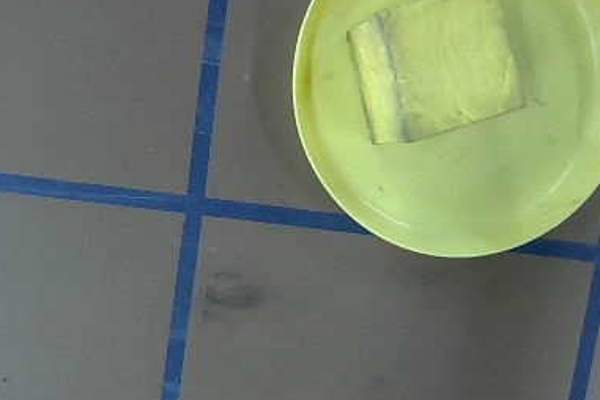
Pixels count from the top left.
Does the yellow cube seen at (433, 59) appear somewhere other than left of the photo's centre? Yes.
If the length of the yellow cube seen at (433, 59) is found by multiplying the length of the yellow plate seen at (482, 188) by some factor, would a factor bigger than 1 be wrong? Yes.
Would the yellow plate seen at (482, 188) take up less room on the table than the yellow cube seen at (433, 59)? No.
